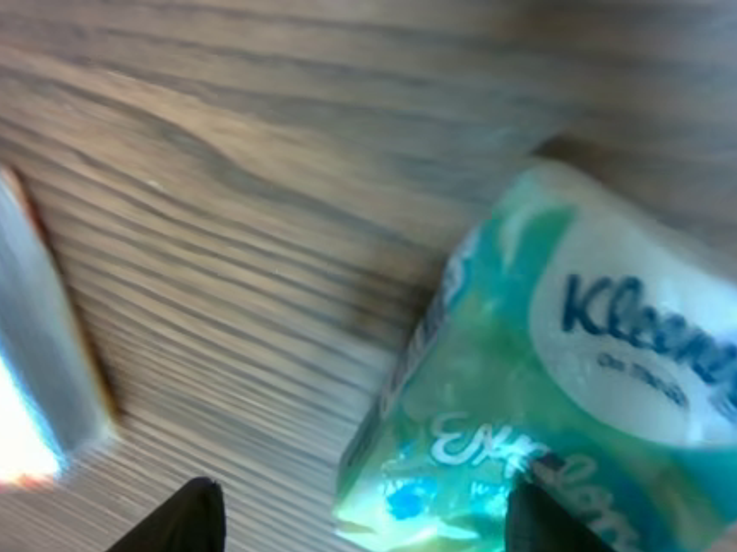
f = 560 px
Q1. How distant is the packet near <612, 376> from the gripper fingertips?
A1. That's about 4.5 cm.

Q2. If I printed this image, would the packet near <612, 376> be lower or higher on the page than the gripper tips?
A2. The packet near <612, 376> is higher in the image.

